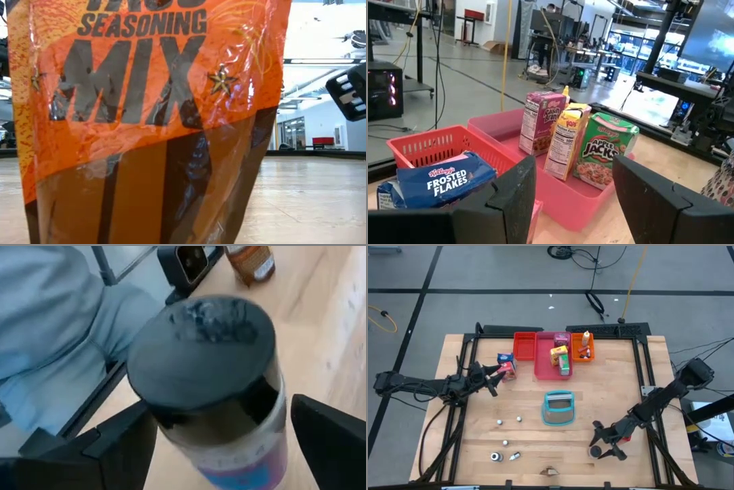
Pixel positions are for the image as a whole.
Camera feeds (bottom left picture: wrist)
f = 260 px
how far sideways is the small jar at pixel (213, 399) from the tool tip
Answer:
0.7 centimeters to the left
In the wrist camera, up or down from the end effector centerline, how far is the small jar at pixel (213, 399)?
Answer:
2.5 centimeters up
